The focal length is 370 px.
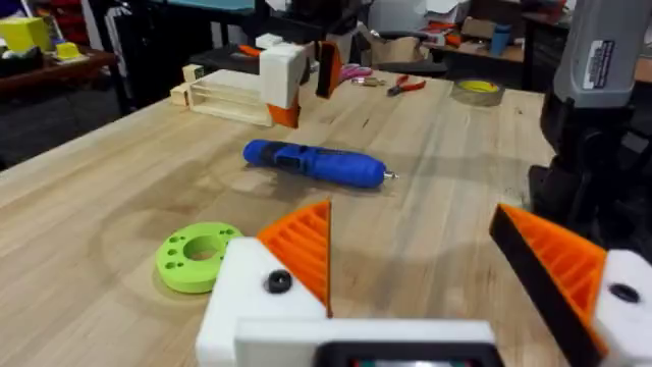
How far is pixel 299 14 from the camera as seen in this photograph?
0.385m

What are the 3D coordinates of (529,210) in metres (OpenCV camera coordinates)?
(0.264, 0.030, 0.476)

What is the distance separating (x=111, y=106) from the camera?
2.917m

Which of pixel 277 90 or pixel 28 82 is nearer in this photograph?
pixel 277 90

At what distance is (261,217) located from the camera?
0.453 m

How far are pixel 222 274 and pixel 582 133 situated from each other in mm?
389

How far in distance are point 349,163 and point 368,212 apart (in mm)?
70

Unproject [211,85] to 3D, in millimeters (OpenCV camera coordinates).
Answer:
(-214, -195, 710)

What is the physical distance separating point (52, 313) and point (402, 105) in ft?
2.174

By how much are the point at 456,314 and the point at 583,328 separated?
21.4cm

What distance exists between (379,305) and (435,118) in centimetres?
47.2

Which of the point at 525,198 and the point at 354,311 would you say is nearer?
the point at 354,311

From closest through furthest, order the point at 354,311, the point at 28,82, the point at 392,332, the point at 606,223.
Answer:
the point at 392,332 → the point at 354,311 → the point at 606,223 → the point at 28,82

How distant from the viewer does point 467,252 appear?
0.409 meters

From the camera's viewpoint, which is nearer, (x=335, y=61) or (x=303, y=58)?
(x=303, y=58)

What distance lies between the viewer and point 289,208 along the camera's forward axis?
0.470 meters

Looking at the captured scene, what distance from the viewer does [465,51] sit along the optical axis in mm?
2075

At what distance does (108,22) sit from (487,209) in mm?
2772

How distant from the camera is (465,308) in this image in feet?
1.134

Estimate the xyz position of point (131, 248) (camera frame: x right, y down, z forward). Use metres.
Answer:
(-0.208, 0.066, 0.404)

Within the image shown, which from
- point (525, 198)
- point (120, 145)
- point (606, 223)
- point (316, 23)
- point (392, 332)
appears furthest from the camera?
point (120, 145)

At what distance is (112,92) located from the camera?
320.7 cm

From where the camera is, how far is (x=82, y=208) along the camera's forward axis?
0.461 metres
